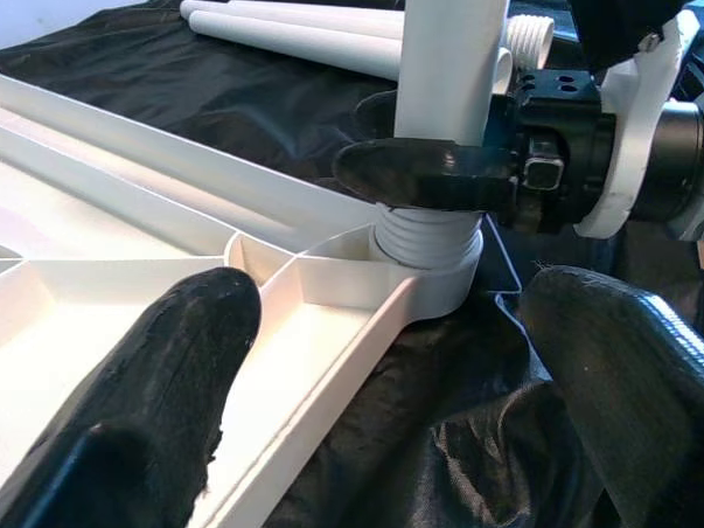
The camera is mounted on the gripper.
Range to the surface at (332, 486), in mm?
181 millimetres
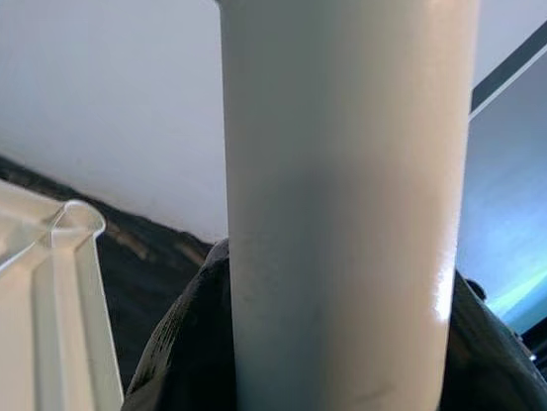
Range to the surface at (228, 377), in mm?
60 millimetres
